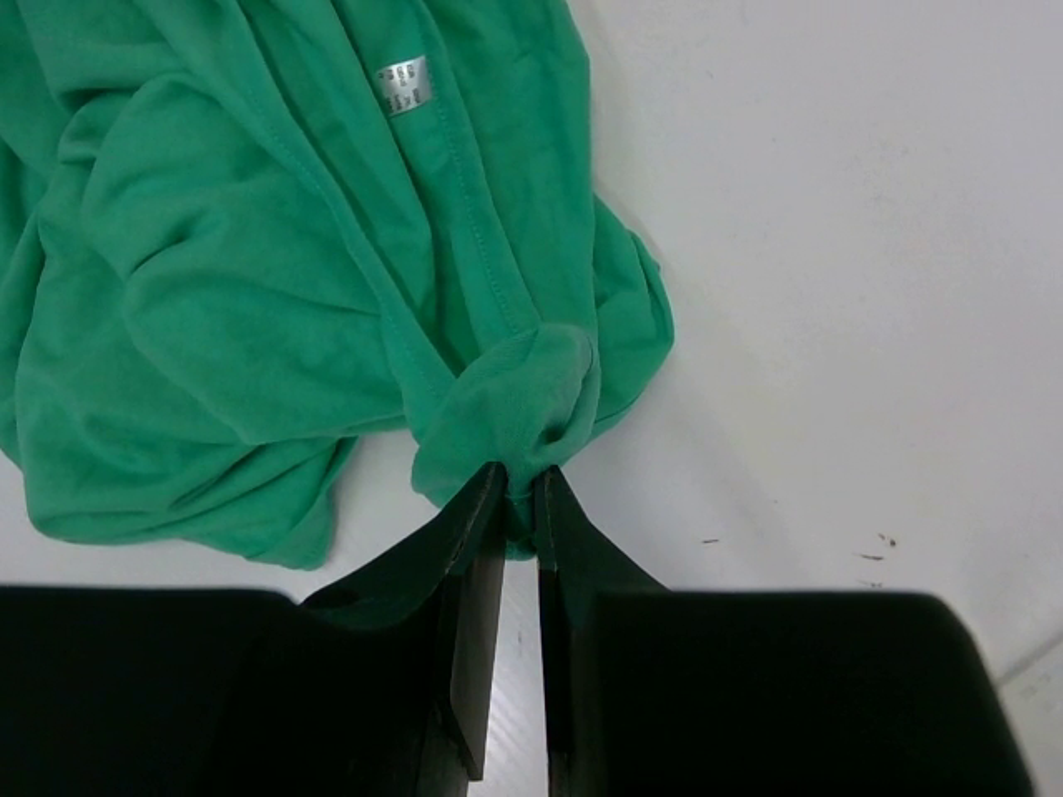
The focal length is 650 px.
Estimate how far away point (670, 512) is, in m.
0.29
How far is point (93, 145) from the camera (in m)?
0.20
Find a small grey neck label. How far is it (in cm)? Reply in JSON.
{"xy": [404, 82], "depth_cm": 20.8}
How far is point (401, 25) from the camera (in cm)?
20.7
